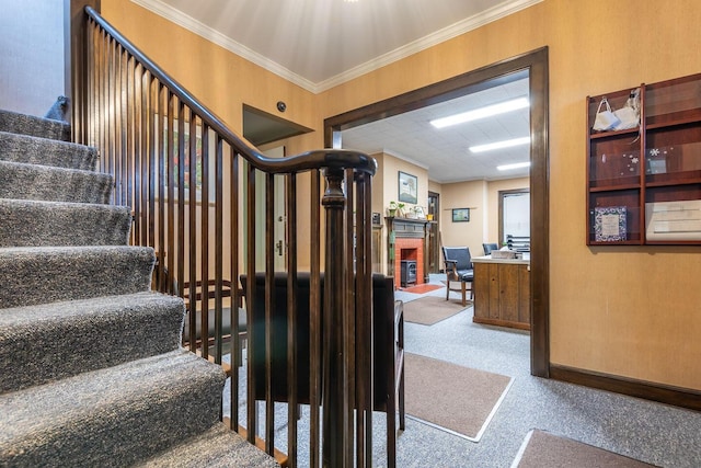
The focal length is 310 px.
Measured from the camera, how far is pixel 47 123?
204cm

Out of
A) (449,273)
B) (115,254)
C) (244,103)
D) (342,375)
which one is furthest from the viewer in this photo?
(449,273)

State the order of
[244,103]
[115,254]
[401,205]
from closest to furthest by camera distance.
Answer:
[115,254]
[244,103]
[401,205]

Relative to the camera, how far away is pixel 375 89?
10.9 feet

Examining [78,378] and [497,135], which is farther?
[497,135]

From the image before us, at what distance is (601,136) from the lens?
7.02ft

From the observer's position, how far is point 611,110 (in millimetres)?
2117

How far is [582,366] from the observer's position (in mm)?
2215

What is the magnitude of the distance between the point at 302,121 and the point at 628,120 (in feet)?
9.78

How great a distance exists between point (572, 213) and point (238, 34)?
3202 mm

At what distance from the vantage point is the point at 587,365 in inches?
86.5

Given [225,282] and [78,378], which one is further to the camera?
[225,282]

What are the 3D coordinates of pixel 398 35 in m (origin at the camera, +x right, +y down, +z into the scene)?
(0.44, -1.82, 2.88)

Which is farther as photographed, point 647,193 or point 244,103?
point 244,103

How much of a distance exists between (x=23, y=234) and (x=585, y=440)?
282cm

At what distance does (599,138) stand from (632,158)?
0.76 ft

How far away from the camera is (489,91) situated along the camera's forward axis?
12.4 feet

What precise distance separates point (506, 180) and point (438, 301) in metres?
5.48

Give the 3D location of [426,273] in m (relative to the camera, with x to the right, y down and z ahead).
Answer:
(1.90, 0.98, 7.84)

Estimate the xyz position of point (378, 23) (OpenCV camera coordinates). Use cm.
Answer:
(24, -181, 271)

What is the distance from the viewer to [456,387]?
221 cm

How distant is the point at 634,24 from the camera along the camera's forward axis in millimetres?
2049

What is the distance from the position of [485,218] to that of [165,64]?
8.42 m
